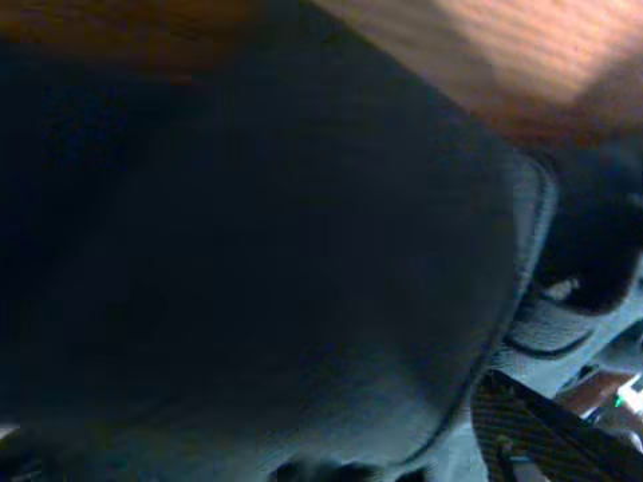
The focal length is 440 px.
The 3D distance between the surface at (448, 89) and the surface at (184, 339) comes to 0.075 meters.
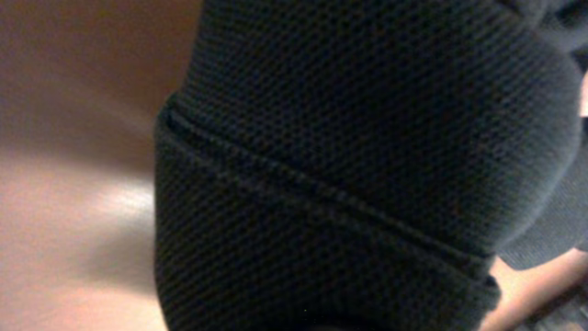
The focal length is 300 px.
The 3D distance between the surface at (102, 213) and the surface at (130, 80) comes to 0.048 meters.
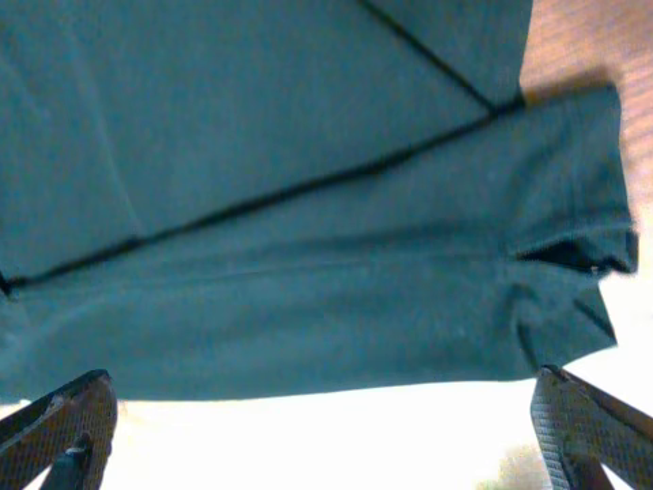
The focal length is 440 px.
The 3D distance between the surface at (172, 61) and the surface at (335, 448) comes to 0.266 meters.
